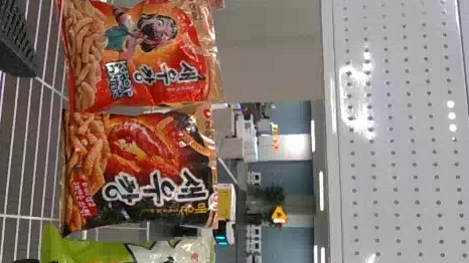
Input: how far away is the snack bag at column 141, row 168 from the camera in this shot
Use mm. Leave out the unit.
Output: 508
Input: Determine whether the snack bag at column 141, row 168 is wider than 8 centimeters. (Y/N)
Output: Y
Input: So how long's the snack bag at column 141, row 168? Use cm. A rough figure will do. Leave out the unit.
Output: 20
